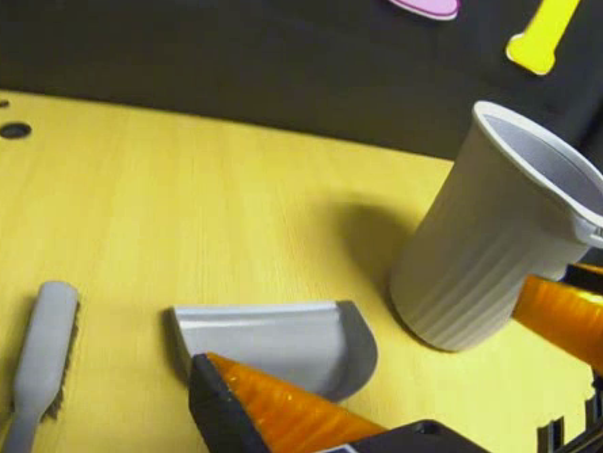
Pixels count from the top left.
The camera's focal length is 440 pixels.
3D dist pixel column 37, row 126 to the bench at column 142, row 217	283 mm
3D dist pixel column 12, row 232 to pixel column 189, row 204	229 mm
3D dist pixel column 134, row 6 to pixel column 240, row 163	313 mm
3D dist pixel column 140, row 71 to pixel column 98, row 204	279 mm
the bench at column 142, row 217 depth estimate	505 mm
pixel column 134, row 6 distance from lens	517 mm
